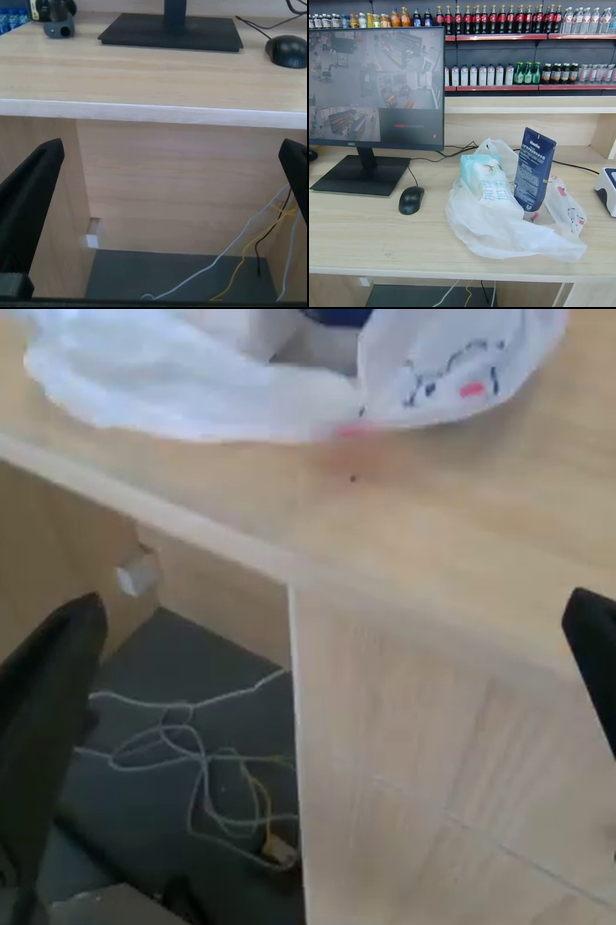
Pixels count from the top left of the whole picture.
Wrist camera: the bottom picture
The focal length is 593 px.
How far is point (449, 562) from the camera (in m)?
0.241
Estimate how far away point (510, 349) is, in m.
0.255
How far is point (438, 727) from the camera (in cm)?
25.6
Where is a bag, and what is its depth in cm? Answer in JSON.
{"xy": [260, 374], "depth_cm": 25.0}
